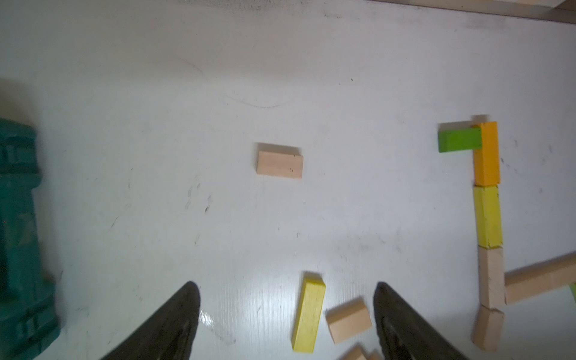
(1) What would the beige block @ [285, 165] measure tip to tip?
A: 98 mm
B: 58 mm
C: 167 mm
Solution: B
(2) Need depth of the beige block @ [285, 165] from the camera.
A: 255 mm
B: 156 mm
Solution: A
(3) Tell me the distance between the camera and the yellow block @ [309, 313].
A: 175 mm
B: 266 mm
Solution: B
